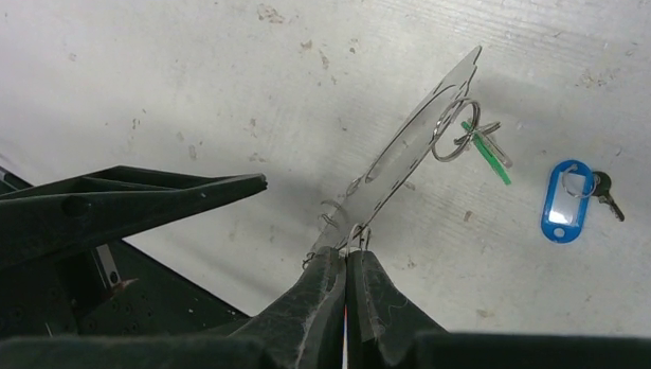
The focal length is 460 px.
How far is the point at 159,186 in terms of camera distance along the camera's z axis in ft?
0.73

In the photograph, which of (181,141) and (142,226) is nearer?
(142,226)

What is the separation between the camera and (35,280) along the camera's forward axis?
17.6 centimetres

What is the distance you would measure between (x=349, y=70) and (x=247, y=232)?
0.15 meters

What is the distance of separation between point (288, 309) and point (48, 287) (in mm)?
135

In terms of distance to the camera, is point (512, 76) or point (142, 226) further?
point (512, 76)

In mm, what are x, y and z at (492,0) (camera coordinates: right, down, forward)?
(94, -103, 253)

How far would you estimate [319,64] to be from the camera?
30.6 centimetres

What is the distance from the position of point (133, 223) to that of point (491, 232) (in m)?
0.20

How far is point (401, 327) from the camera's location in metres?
0.08

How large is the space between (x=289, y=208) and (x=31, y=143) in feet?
0.93

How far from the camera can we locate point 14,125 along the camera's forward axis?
1.502ft

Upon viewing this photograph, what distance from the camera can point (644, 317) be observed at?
0.25 m

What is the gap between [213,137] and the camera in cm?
35.7

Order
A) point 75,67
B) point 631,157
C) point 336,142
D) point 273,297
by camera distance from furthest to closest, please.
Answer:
point 75,67, point 273,297, point 336,142, point 631,157

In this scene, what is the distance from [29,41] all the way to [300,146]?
28.4cm

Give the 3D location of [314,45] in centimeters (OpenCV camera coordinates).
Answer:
(-0.7, -9.1, 30.5)

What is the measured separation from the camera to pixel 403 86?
0.933 ft

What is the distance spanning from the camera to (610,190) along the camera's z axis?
244 millimetres

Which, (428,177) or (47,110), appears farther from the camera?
(47,110)

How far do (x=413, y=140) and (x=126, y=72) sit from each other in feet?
0.80

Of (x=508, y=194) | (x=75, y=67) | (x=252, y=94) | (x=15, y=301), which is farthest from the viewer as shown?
(x=75, y=67)

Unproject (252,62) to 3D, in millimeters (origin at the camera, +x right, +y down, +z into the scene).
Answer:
(-51, -86, 329)
